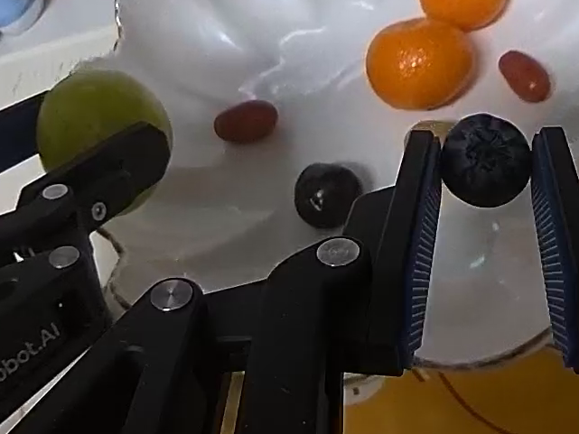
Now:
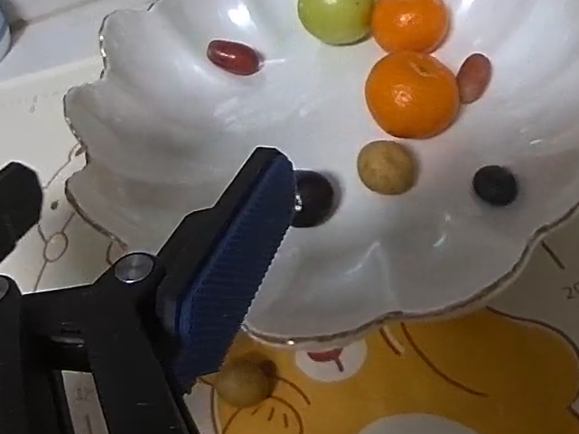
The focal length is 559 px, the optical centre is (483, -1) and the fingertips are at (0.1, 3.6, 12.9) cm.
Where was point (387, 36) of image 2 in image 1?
[435, 6]
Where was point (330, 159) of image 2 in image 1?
[362, 147]
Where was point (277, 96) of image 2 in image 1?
[310, 70]
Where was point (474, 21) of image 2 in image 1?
out of view
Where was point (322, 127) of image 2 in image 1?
[356, 107]
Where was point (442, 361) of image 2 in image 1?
[469, 393]
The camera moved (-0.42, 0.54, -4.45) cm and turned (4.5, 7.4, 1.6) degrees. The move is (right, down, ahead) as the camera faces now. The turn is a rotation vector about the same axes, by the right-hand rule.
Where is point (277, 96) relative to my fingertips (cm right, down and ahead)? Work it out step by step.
Match in image 1: (310, 70)
Lens distortion: too large to triangulate
Depth by eye ≈ 31.4 cm
Right of the camera ≈ -12.3 cm
Down from the camera ≈ 5.9 cm
From the fingertips = (right, down, depth) - fingertips = (-12.3, 5.9, 31.4) - (0.1, 3.6, 12.9) = (-12.4, 2.3, 18.5) cm
Between the fingers? no
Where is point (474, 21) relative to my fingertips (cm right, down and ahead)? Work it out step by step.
Match in image 1: out of view, so can't triangulate
Depth by eye ≈ 33.8 cm
Right of the camera = (x - centre x) * depth / focal length = (474 - 483) * 33.8 / 559 = -0.5 cm
Down from the camera = (y - centre y) * depth / focal length = (21 - (-1)) * 33.8 / 559 = 1.3 cm
From the fingertips = (right, down, depth) - fingertips = (-0.5, 1.3, 33.8) - (0.1, 3.6, 12.9) = (-0.6, -2.3, 20.9) cm
Between the fingers? no
